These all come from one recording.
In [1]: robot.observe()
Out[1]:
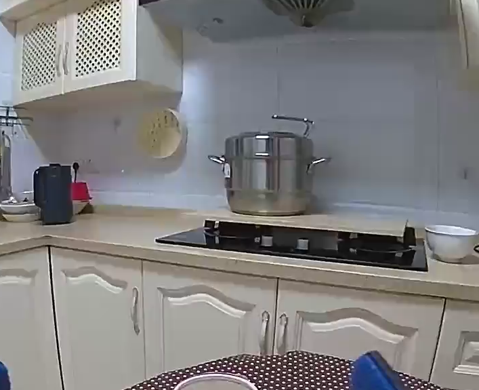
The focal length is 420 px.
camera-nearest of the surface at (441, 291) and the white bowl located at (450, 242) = the surface at (441, 291)
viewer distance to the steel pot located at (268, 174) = 4 ft
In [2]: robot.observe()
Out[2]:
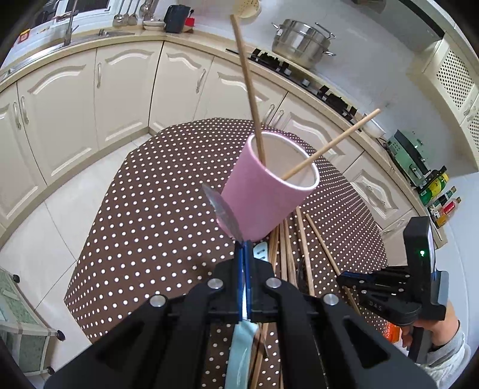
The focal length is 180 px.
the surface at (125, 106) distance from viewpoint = 3 ft
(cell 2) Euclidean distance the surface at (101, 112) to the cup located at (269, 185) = 4 ft
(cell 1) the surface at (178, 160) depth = 6 ft
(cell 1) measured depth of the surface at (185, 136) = 6 ft
